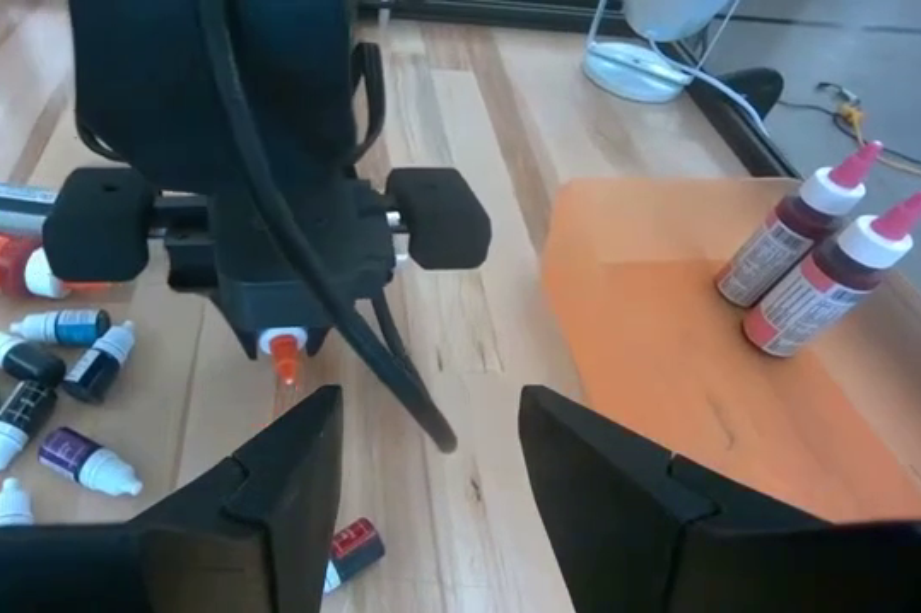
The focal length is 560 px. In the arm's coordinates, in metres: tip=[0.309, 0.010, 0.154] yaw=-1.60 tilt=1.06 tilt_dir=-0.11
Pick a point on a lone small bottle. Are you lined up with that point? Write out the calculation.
Lone small bottle: pixel (351, 547)
Spot straight below the gripper: (353, 603)
Offset right in the picture: about -0.004 m
Offset up in the picture: about 0.019 m
Picture right, in the arm's axes = (cos(yaw), sin(yaw)) = (cos(-1.60), sin(-1.60)) = (-0.029, -1.000)
Picture up, in the arm's axes = (-sin(yaw), cos(yaw)) = (1.000, -0.029)
Move = offset right * picture right + offset up * picture up = -0.004 * (-0.029, -1.000) + 0.019 * (1.000, -0.029) = (0.019, 0.003) m
New position = tip + move = (0.309, 0.010) + (0.019, 0.003) = (0.328, 0.013) m
Length of the move = sqrt(0.019^2 + 0.003^2) = 0.019 m
Lined up (within 0.02 m)? 0.019 < 0.02, so yes
